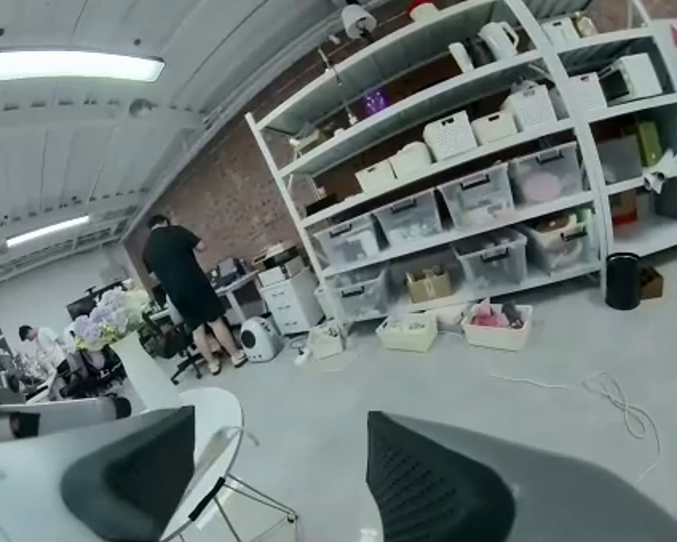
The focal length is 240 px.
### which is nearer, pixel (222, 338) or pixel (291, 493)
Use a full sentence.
Of pixel (222, 338) and pixel (291, 493), the lower depth value goes to pixel (291, 493).

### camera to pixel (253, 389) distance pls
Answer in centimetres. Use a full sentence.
The estimated depth of pixel (253, 389) from the camera is 163 cm.

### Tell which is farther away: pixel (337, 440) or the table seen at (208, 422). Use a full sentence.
Checking pixel (337, 440) against the table seen at (208, 422), the farther from the camera turns out to be pixel (337, 440).

